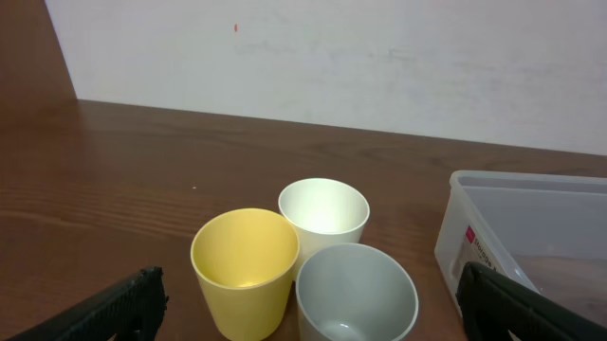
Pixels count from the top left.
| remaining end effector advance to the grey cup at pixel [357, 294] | 0.10 meters |
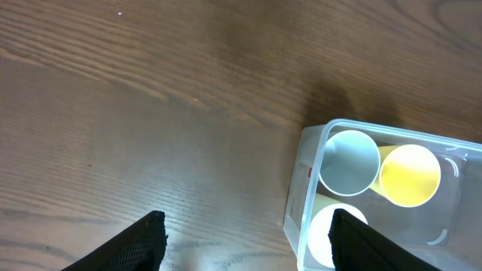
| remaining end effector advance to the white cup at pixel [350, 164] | 0.21 meters |
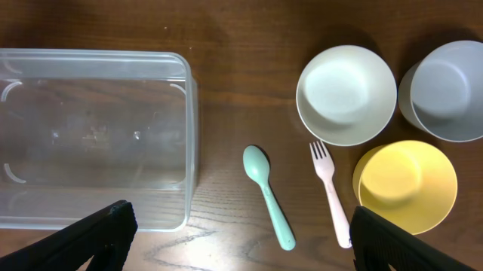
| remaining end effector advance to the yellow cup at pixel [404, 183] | 0.21 meters |
